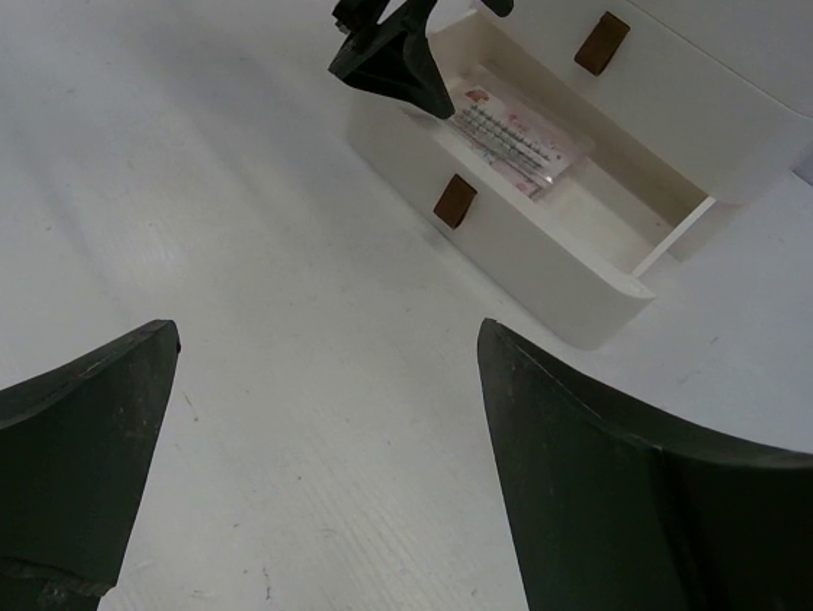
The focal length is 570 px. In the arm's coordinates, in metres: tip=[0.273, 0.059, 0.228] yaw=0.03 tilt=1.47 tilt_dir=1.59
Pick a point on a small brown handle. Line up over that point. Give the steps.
Small brown handle: at (596, 54)
Spot straight below the gripper: (297, 504)
Error right in the image ≈ 0.183 m
Error up in the image ≈ 0.268 m
Image right, in the arm's axes = (cos(yaw), sin(yaw)) = (cos(0.03), sin(0.03)) = (1.000, 0.030)
Image up, in the arm's axes = (-sin(yaw), cos(yaw)) = (-0.030, 1.000)
Move = error right × image right + error up × image up = 0.183 × (1.000, 0.030) + 0.268 × (-0.030, 1.000) = (0.175, 0.273) m
Target = tip + move = (0.273, 0.059) + (0.175, 0.273) = (0.448, 0.332) m
Distance to move = √(0.175² + 0.273²) = 0.324 m
Lined up already (within 0.02 m)? 0.324 ≥ 0.02, so no
